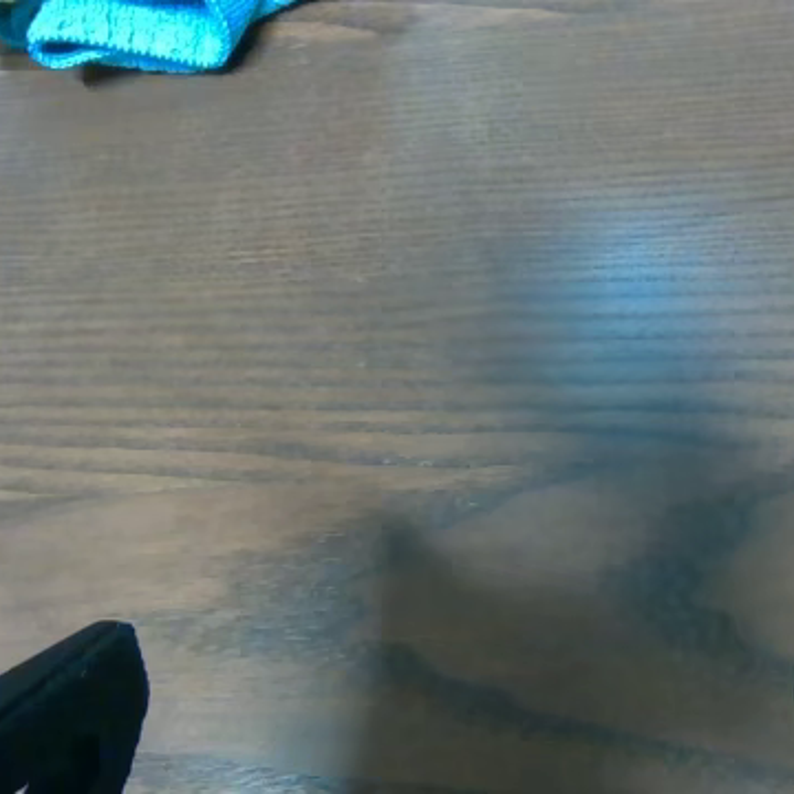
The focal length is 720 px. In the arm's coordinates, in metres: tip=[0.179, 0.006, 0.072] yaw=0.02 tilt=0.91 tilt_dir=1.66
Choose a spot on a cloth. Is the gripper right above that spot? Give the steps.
Cloth: pixel (131, 34)
Spot straight below the gripper: (483, 693)
Offset right in the image ≈ -0.123 m
Offset up in the image ≈ 0.213 m
Image right, in the arm's axes = (cos(yaw), sin(yaw)) = (cos(0.02), sin(0.02)) = (1.000, 0.020)
Image up, in the arm's axes = (-sin(yaw), cos(yaw)) = (-0.020, 1.000)
Move = offset right · image right + offset up · image up = -0.123 · (1.000, 0.020) + 0.213 · (-0.020, 1.000) = (-0.127, 0.211) m
Target = tip + move = (0.179, 0.006) + (-0.127, 0.211) = (0.052, 0.217) m
Length of the move = √((-0.127)² + 0.211²) = 0.246 m
Lined up (within 0.02 m)? 0.246 ≥ 0.02, so no
